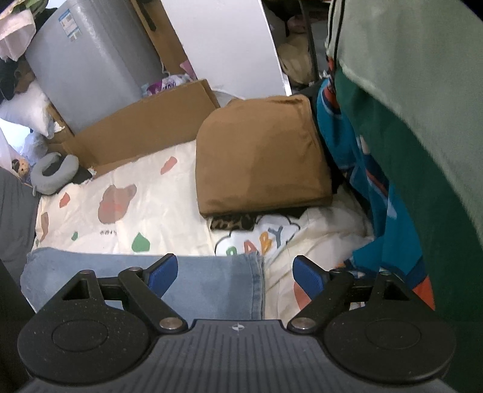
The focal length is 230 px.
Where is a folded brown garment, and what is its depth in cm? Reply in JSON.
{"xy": [259, 157], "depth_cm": 44.0}
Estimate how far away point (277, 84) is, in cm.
58.2
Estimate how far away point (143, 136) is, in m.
0.779
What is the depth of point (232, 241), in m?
0.453
